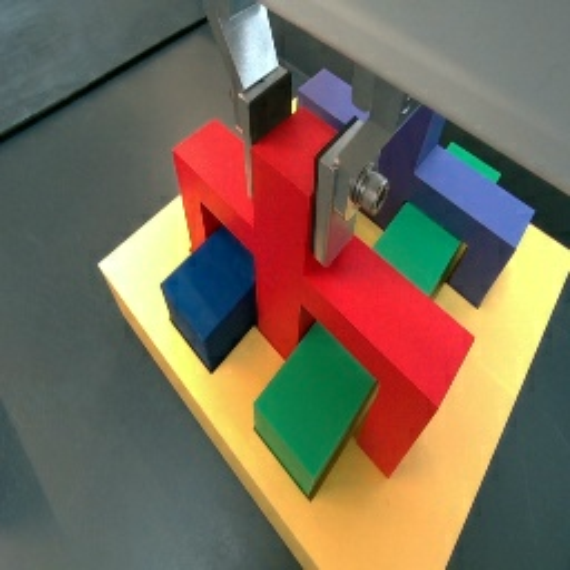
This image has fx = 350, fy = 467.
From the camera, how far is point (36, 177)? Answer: approximately 0.34 meters
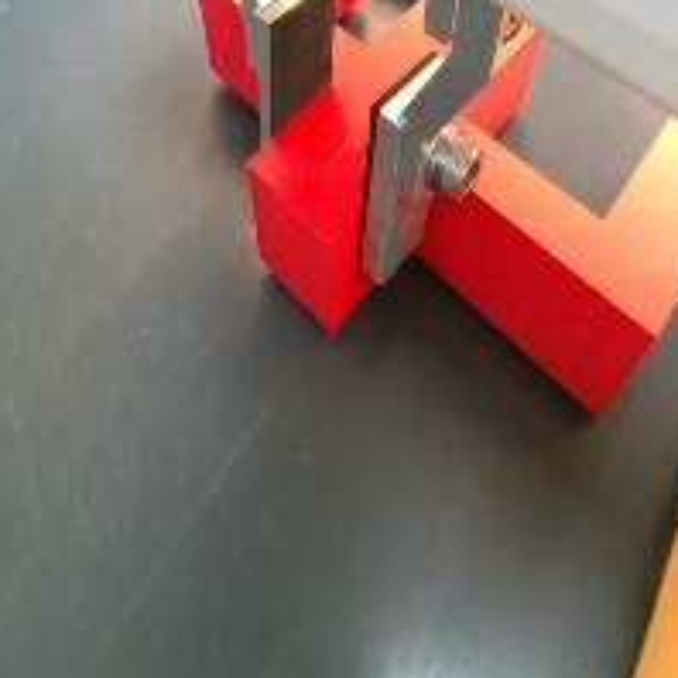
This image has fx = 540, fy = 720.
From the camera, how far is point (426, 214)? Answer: approximately 0.15 meters
